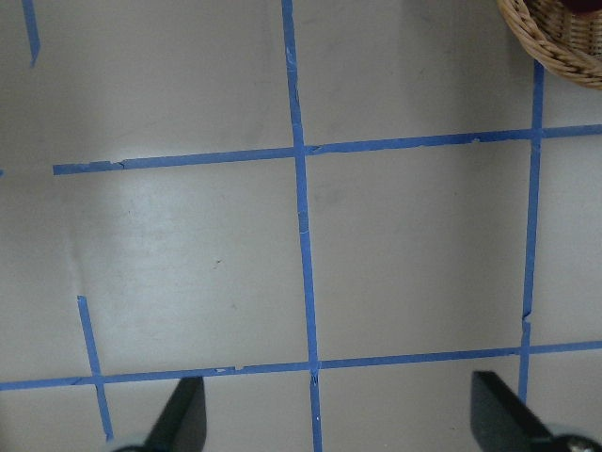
The surface at [167, 130] lies at roughly 43.0cm from the camera.
Looking through the camera, the surface at [541, 329] is about 48.0cm away.
From where the picture was taken, the surface at [169, 21] is about 40.8cm away.
